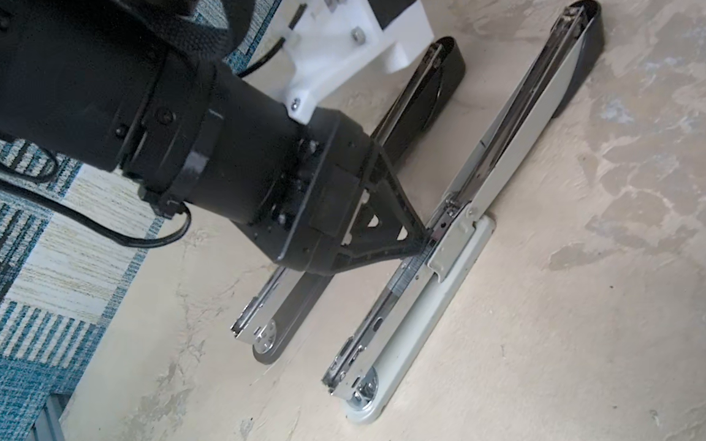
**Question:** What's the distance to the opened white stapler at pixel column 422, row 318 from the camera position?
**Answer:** 0.255 m

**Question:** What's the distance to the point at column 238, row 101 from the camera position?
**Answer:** 0.183 m

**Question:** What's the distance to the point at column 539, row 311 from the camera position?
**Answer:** 0.214 m

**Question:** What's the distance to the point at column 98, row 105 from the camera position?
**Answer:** 0.158 m

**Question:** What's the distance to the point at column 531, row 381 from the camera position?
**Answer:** 0.201 m

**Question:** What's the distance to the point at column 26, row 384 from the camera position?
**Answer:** 0.639 m

